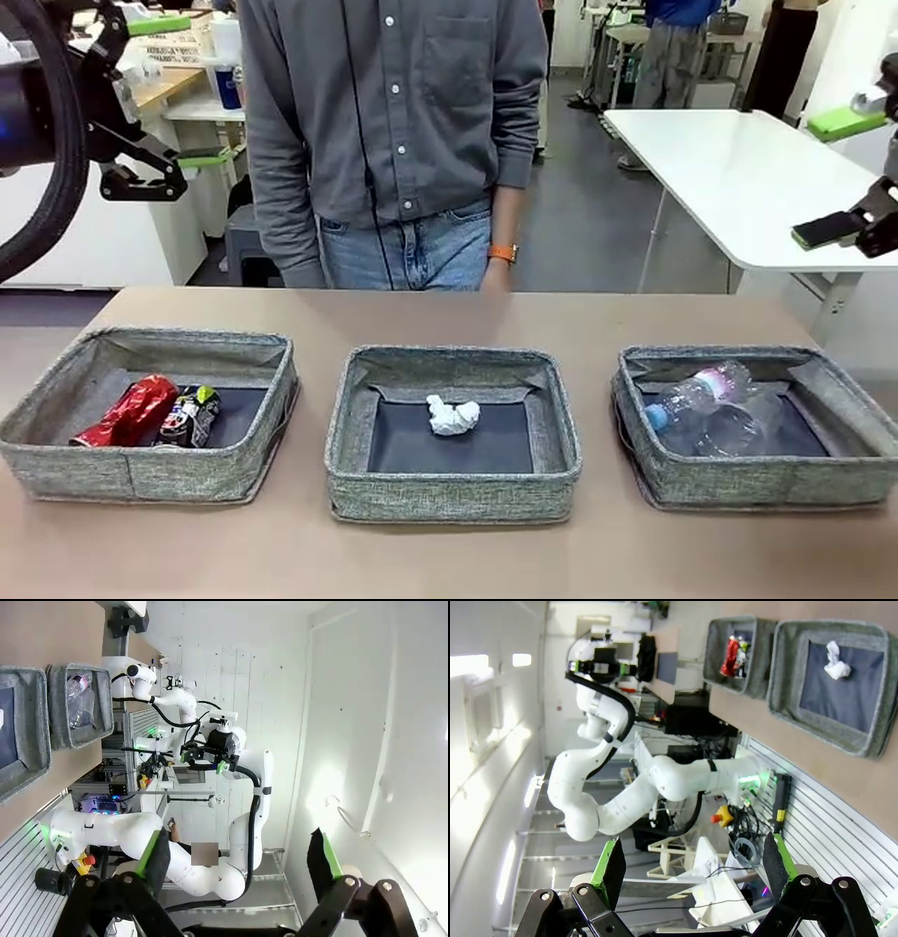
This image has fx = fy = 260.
Query: From the camera's point of view, is the paper ball at (836, 661) more than 0.2 meters away? Write 1 for yes and 0 for no.
Result: 1
Query: From the camera's point of view, is the spot at (518, 664) more than 7 meters away? Write 1 for yes and 0 for no.
Result: 0
Query: From the camera's point of view, is the spot at (535, 835) more than 8 meters away? Write 1 for yes and 0 for no.
Result: 0
Query: From the camera's point of view, is the spot at (671, 723) more than 3 meters away? Write 1 for yes and 0 for no.
Result: 0
Query: From the camera's point of view, is the spot at (739, 910) more than 2 meters away? Write 1 for yes and 0 for no.
Result: 0
Query: From the camera's point of view, is the spot at (547, 826) more than 3 meters away? Write 1 for yes and 0 for no.
Result: 1
